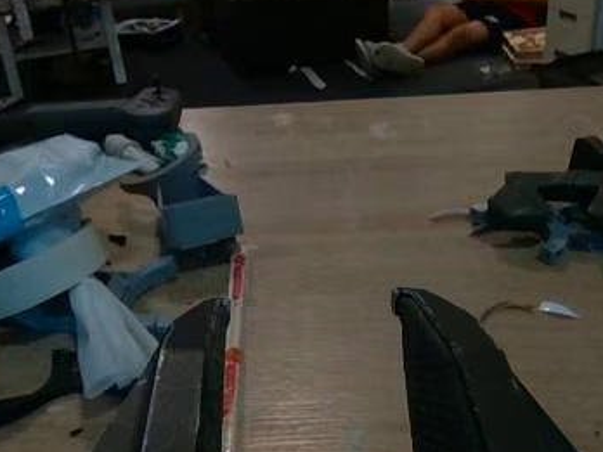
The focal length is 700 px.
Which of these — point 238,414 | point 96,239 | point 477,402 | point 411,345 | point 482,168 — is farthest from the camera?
point 482,168

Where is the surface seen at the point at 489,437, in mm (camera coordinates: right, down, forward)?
(20, 22, 76)

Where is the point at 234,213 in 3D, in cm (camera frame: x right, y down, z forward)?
(-3.9, -0.7, 40.9)

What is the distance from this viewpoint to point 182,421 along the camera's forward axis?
7.7 centimetres

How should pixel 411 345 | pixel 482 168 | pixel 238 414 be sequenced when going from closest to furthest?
pixel 411 345 < pixel 238 414 < pixel 482 168

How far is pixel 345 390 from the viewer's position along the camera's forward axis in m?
0.323

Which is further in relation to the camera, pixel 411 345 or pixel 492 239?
pixel 492 239

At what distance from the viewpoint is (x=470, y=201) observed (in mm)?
472

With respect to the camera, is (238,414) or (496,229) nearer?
(238,414)

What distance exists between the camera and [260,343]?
0.354 meters

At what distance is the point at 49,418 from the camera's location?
1.038 ft

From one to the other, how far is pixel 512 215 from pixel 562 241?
0.103 feet

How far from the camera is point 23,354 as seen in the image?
357 mm

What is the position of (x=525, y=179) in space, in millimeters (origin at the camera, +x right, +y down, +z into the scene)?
(130, -27, 417)

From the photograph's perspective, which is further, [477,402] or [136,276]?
[136,276]

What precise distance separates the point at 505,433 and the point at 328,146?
49.4 centimetres

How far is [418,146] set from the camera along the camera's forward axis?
552mm

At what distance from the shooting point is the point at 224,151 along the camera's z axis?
56.9cm

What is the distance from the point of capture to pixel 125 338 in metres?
0.325

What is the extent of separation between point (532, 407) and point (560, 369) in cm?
26.7

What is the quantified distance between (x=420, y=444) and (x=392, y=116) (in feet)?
1.745

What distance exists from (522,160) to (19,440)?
38.2 centimetres

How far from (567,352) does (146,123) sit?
14.12 inches
